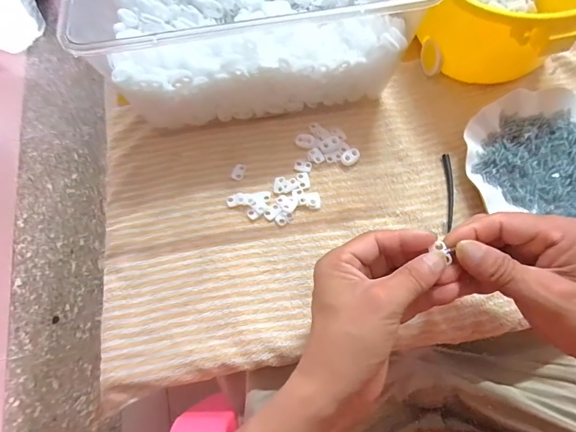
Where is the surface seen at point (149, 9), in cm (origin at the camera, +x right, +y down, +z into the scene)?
(-14.2, -21.3, 36.4)

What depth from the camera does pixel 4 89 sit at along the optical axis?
1.230 meters

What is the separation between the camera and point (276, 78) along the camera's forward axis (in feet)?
1.077

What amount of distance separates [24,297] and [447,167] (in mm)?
974

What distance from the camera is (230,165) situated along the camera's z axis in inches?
15.02

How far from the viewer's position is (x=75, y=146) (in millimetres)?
1035

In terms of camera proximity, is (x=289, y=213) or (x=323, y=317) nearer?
(x=323, y=317)

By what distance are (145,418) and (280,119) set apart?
2.356 ft

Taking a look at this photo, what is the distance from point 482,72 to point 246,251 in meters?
0.313

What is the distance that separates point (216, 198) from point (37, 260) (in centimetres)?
77.9

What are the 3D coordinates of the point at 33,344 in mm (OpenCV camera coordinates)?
(-585, 296, 815)

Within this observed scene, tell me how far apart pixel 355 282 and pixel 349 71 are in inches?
8.08

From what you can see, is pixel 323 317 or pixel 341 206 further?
pixel 341 206

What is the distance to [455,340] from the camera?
0.312m

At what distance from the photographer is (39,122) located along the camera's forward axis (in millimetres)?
1069

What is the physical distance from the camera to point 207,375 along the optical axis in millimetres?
307

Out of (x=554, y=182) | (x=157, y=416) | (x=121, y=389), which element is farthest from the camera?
(x=157, y=416)

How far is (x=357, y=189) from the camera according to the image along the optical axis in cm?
36.5

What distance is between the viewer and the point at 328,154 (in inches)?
14.85

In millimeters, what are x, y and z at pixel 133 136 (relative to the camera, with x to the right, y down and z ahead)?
(-172, -88, 392)

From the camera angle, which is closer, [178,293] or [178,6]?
[178,293]

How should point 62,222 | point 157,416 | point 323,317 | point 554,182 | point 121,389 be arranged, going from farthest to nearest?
point 62,222 > point 157,416 > point 554,182 > point 121,389 > point 323,317

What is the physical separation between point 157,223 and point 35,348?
705 millimetres
